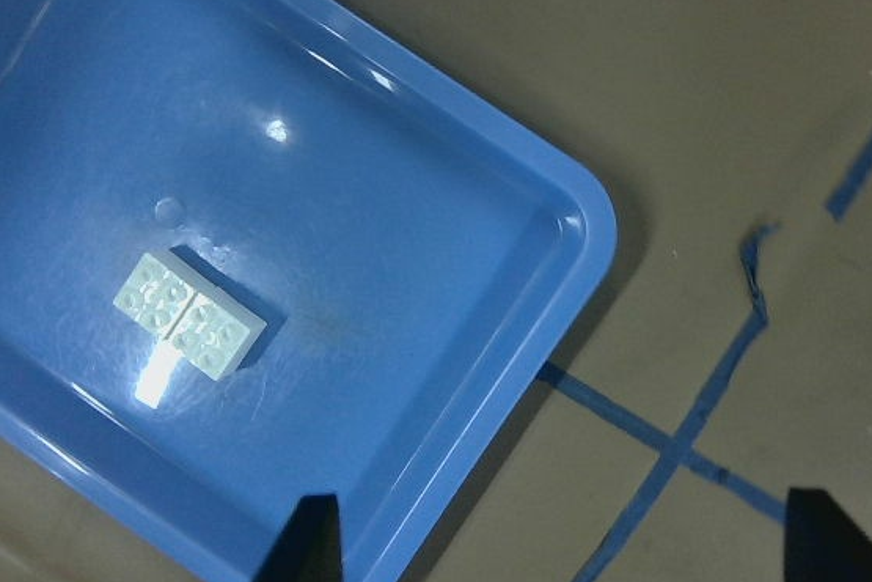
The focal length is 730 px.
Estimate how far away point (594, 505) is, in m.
0.359
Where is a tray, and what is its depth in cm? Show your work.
Pixel: (393, 181)
Edges: (46, 469), (351, 13)
Apparent size = √((351 - 46)² + (469 - 13)²) = 549 px
Physical size ≈ 26.6 cm
Depth = focal length × physical size / apparent size = 730 × 26.6 / 549 = 35.4 cm
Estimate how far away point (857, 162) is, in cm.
33.7
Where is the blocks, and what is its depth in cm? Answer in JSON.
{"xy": [192, 316], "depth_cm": 35.3}
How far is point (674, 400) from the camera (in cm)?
35.1
